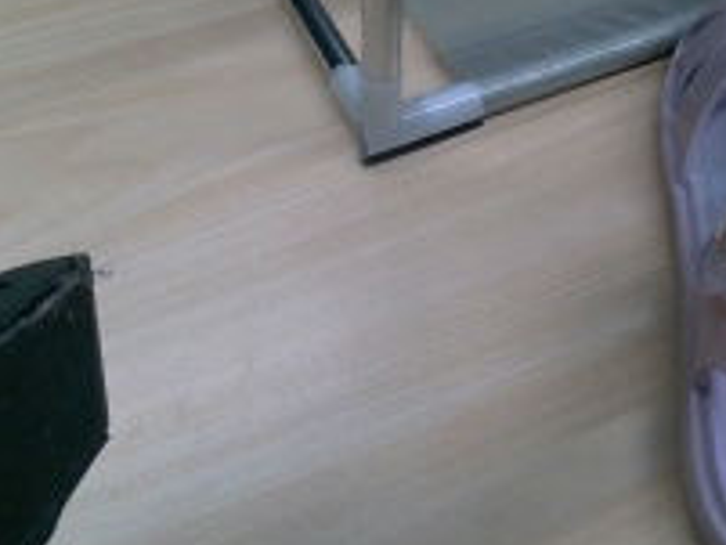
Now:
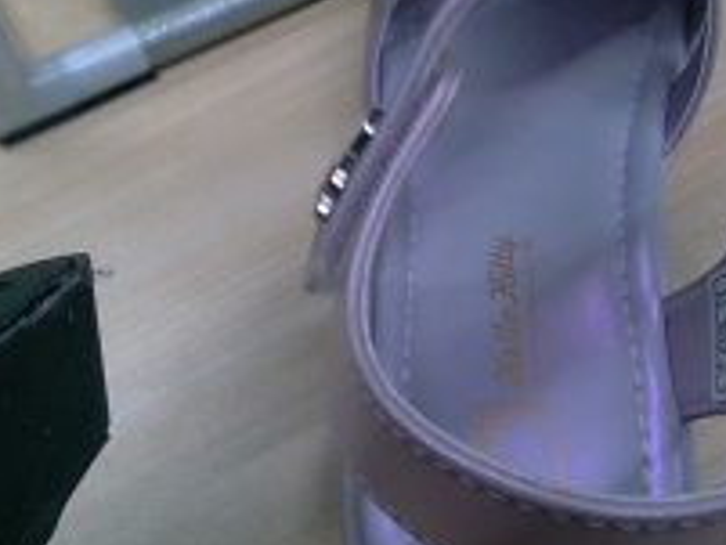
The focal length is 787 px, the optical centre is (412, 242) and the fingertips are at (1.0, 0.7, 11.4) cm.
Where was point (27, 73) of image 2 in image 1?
[400, 109]
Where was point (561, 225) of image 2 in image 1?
out of view
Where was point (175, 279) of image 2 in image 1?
[515, 285]
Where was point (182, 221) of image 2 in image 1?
[516, 240]
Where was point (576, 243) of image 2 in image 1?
out of view
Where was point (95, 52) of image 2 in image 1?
[450, 98]
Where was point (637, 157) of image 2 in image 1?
out of view
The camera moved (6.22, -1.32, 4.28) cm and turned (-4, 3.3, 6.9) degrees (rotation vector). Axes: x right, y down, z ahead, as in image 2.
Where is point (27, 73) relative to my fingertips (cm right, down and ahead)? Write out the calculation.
Match in image 1: (400, 109)
Lens distortion: small
Without the rotation = (400, 109) rotated by (4, -3.3, -6.9) degrees = (335, 57)
Disparity in x = 335 - 27 = 308 px
Pixels from centre = 335 - 412 = -77 px
Depth = (focal length * move right - pixels from centre * move ahead) / disparity = (787 * 6.22 - (-77) * 4.28) / 308 = (4895.14 - (-329.56)) / 308 = 5224.7 / 308 = 17.0 cm
Right of the camera = (x - centre x) * depth / focal length = (27 - 412) * 17.0 / 787 = -8.3 cm
Down from the camera = (y - centre y) * depth / focal length = (73 - 242) * 17.0 / 787 = -3.7 cm
From the fingertips = (right, down, depth) - fingertips = (-8.3, -3.7, 17.0) - (1.0, 0.7, 11.4) = (-9.3, -4.4, 5.6) cm
Between the fingers? no
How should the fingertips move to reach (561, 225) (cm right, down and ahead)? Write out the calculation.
Match in image 1: out of view, so can't triangulate
Depth by eye: about 13.0 cm
Right of the camera = (x - centre x) * depth / focal length = (561 - 412) * 13.0 / 787 = 2.5 cm
Down from the camera = (y - centre y) * depth / focal length = (225 - 242) * 13.0 / 787 = -0.3 cm
From the fingertips = (right, down, depth) - fingertips = (2.5, -0.3, 13.0) - (1.0, 0.7, 11.4) = (1.5, -1.0, 1.6) cm
Between the fingers? no
